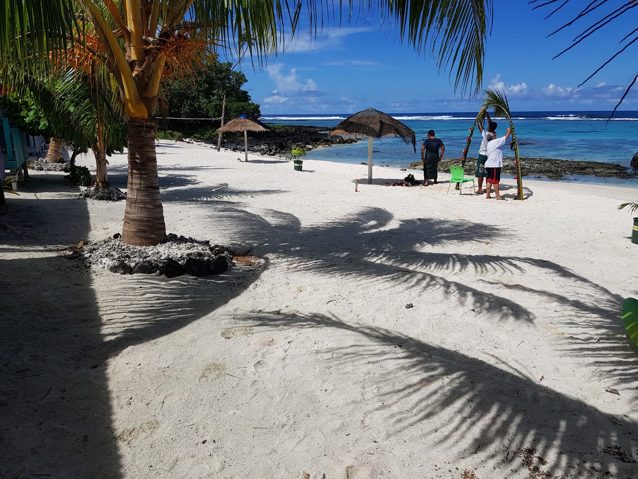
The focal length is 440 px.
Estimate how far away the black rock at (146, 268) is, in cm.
472.3
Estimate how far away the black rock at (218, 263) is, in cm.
498.0
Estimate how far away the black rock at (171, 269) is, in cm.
471.1
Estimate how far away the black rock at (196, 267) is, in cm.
483.6
